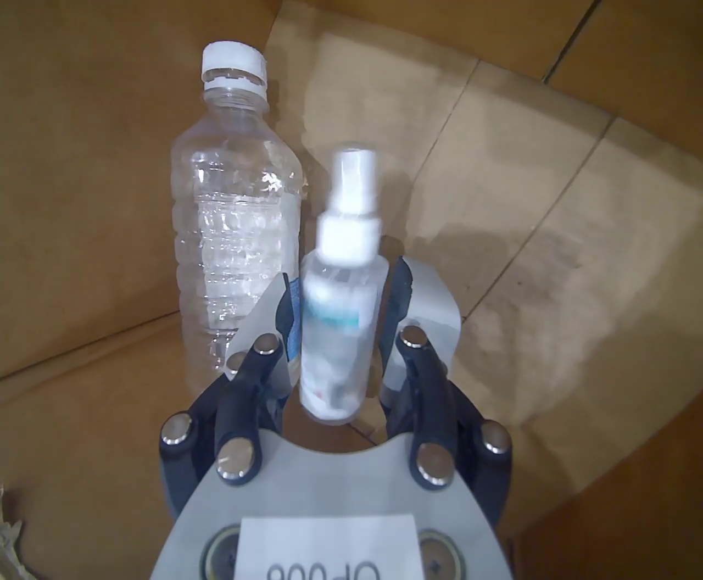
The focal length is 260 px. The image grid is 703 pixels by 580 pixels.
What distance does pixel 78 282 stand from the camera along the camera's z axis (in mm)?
128

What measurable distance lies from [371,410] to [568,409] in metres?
0.109

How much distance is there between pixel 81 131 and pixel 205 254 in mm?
68

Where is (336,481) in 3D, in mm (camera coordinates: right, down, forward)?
(-1, 42, 53)

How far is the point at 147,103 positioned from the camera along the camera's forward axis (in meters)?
0.114

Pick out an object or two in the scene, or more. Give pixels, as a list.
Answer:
- small clear spray bottle (340, 329)
- clear ribbed plastic water bottle (235, 219)

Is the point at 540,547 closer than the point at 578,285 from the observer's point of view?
No

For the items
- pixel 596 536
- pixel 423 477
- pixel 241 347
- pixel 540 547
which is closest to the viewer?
pixel 423 477

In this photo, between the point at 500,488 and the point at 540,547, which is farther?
the point at 540,547

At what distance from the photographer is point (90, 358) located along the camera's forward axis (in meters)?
0.139

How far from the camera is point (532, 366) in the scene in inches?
5.08

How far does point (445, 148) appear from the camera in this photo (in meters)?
0.121

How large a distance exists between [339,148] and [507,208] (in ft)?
0.292

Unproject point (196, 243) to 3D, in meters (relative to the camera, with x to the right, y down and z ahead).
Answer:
(-0.067, -0.016, 0.120)

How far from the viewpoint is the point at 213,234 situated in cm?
11.8

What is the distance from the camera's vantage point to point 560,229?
0.367ft

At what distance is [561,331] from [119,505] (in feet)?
0.684

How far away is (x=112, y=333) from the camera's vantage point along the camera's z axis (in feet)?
0.522
